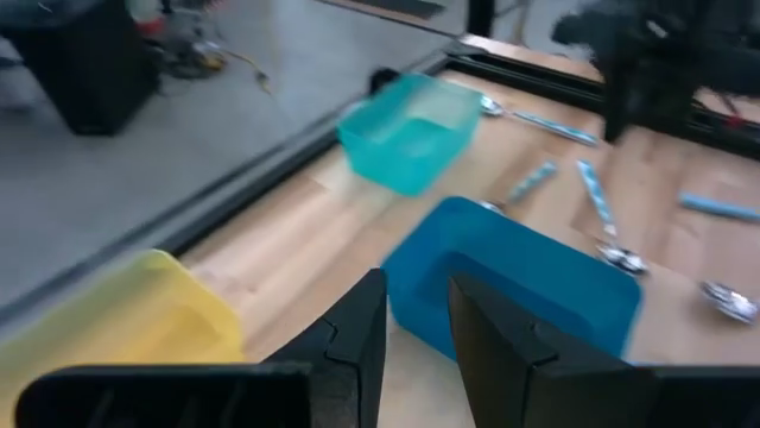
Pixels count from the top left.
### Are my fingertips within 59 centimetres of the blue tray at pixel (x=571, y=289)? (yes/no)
Yes

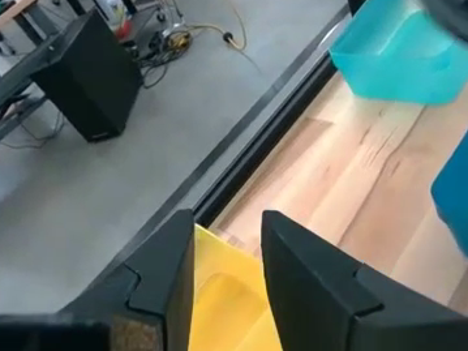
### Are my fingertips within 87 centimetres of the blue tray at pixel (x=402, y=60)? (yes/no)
Yes

